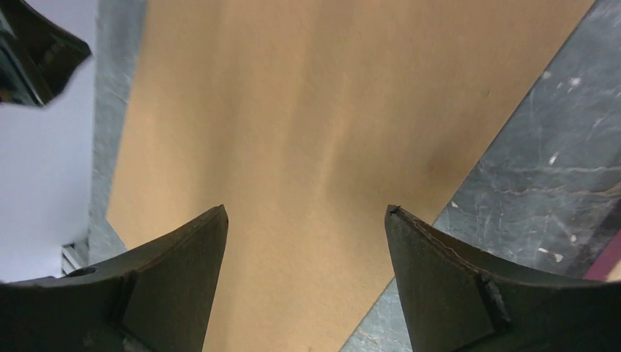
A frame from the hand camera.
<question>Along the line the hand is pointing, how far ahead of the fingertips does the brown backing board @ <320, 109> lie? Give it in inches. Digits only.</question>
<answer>3.0</answer>
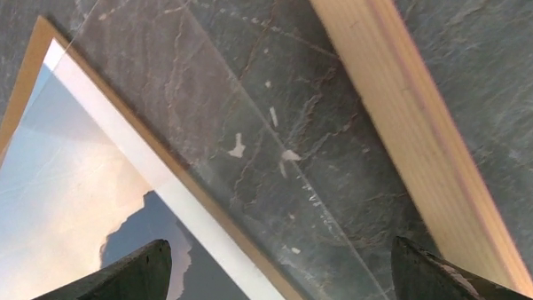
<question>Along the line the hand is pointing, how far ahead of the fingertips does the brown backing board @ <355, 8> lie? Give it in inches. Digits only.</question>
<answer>2.2</answer>
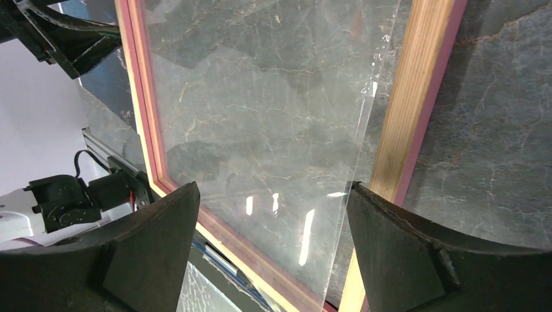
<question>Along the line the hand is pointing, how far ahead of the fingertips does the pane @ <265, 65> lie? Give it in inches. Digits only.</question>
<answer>4.0</answer>
